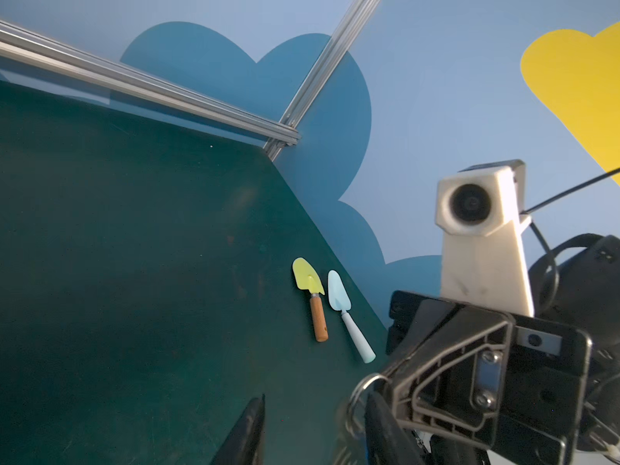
Q: Pixel column 420, row 212 or pixel column 512, row 319, farther from camera?
A: pixel column 420, row 212
Q: Along the optical axis, what's the offset from pixel column 62, row 387 to pixel column 576, row 29, in cm? Number only.
A: 23.8
Q: When you look at this photo, can you tell me which of the two, pixel column 57, row 327 or pixel column 611, row 219, is positioned farther away from the camera that took it?
A: pixel column 611, row 219
Q: How much distance separates the camera from pixel column 140, row 421, in cm? Number only.
A: 24.5
